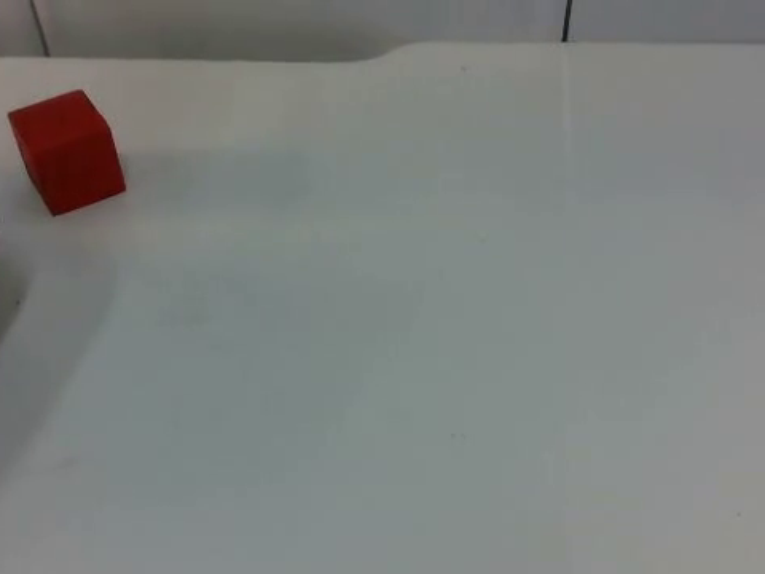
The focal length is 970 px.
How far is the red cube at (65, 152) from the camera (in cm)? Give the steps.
Physical size ≈ 5.3 cm
Endpoints: (26, 166), (112, 136)
Apparent size = √((112 − 26)² + (166 − 136)²) = 91 px
Distance = focal length × physical size / apparent size = 970 × 5.3 / 91 = 56.5 cm
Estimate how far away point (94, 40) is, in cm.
75.0
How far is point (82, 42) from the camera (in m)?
0.752
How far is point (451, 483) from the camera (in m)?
0.469
